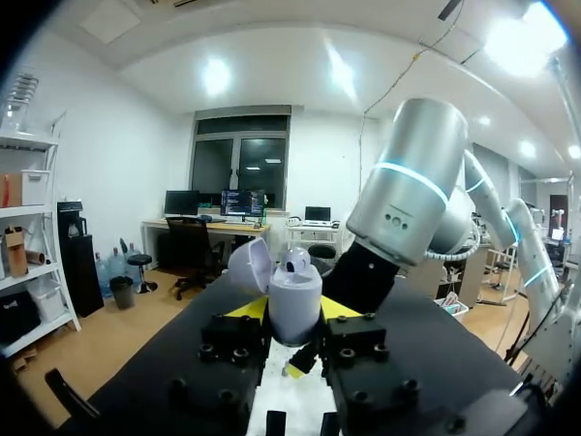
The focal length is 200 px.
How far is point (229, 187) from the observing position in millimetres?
3046

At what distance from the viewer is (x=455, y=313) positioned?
3.501 ft

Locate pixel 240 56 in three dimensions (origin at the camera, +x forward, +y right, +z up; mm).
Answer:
(1527, -504, 1618)

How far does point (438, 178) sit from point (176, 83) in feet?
9.22

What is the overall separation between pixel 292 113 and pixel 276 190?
120.3 cm

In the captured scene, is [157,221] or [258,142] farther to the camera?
[258,142]

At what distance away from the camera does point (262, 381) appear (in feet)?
0.73

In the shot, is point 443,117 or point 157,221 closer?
point 443,117

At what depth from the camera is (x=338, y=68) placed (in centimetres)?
169.6

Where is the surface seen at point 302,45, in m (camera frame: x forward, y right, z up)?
(1.366, 0.105, 1.584)

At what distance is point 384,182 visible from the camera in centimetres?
17.9

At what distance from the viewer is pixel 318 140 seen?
2.80 m

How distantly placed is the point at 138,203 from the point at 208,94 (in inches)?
68.70

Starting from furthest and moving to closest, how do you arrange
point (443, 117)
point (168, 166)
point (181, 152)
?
point (181, 152) → point (168, 166) → point (443, 117)

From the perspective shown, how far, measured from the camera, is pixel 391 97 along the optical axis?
6.839 feet

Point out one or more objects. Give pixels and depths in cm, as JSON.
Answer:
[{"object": "earbud case", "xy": [293, 297], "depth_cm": 8.9}]

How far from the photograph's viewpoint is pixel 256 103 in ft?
8.68

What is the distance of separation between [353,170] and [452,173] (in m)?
2.82
